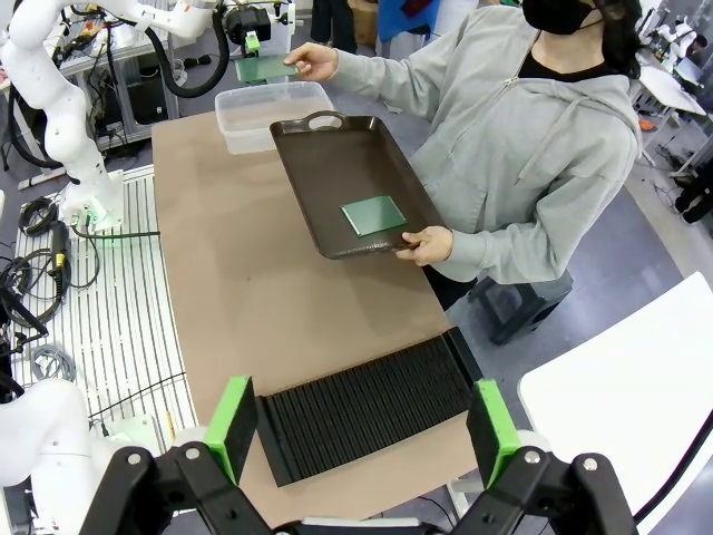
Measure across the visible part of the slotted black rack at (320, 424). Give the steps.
Real size ~ 17.6 cm
Opposite edges: (356, 366), (385, 447)
Size in the image = sqrt((385 - 356)**2 + (447 - 366)**2) = 86 px
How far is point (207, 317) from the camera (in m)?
0.83
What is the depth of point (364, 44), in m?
3.05
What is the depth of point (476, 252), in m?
0.76
